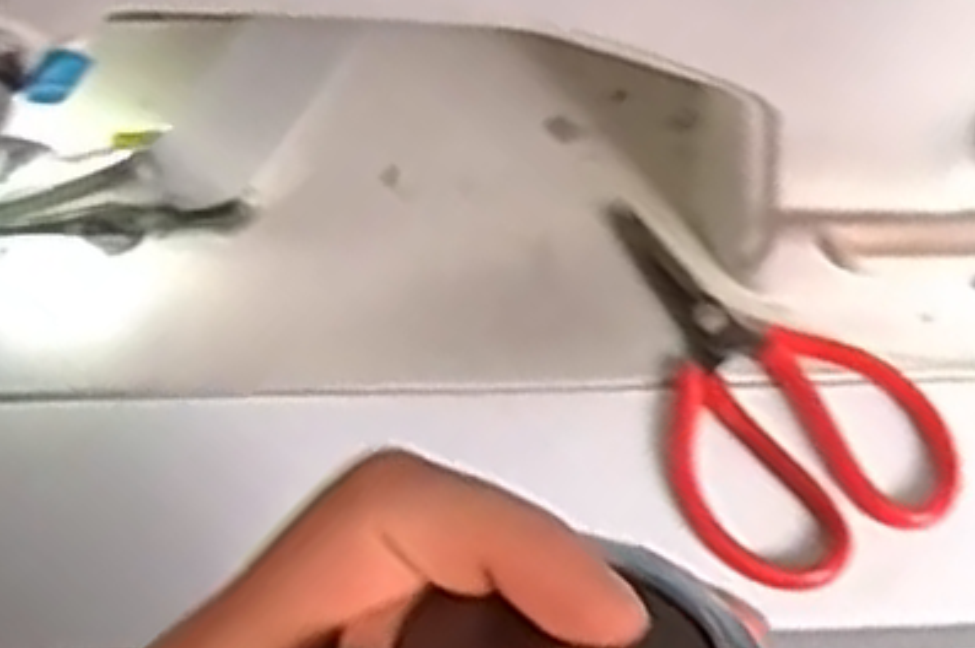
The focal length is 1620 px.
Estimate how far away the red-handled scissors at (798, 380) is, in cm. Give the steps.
Edges: (621, 240), (953, 434)
Actual size parallel to the image plane ≈ 13.4 cm
Size in pixels = √((953 - 621)² + (434 - 240)²) = 385 px
Distance from the camera = focal length · actual size / size in pixels = 1620 · 13.4 / 385 = 56.4 cm
